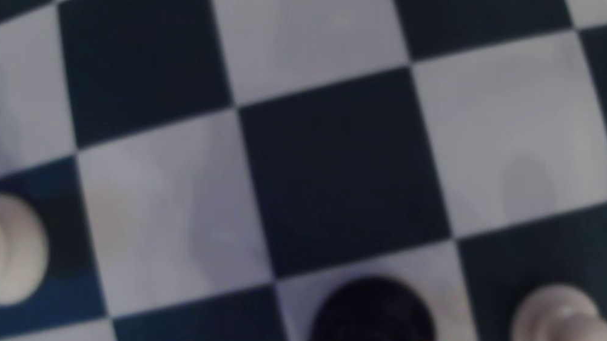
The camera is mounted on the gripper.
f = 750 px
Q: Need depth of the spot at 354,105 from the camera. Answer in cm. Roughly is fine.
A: It's about 15 centimeters away.
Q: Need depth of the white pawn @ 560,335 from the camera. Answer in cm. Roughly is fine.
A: It's about 12 centimeters away.
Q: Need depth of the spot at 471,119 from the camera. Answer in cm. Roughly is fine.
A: It's about 15 centimeters away.
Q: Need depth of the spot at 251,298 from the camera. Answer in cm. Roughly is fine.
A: It's about 15 centimeters away.
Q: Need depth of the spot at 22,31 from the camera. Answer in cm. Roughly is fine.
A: It's about 16 centimeters away.
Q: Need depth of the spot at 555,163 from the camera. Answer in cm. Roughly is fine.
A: It's about 15 centimeters away.
